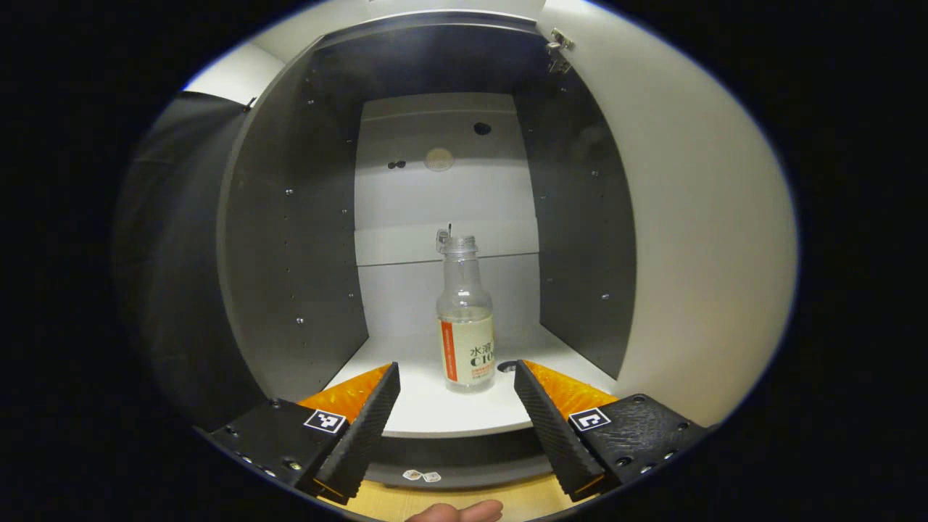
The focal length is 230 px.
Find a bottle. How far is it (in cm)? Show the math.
Location: (465, 305)
Opposite edges: (436, 309), (491, 305)
Span in the image = √((491 - 436)² + (309 - 305)²) = 55 px
Real span ≈ 5.9 cm
Distance = focal length · real span / span in the image = 230 · 5.9 / 55 = 24.7 cm
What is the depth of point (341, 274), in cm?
34.1
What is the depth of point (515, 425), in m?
0.163
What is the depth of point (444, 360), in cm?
24.4
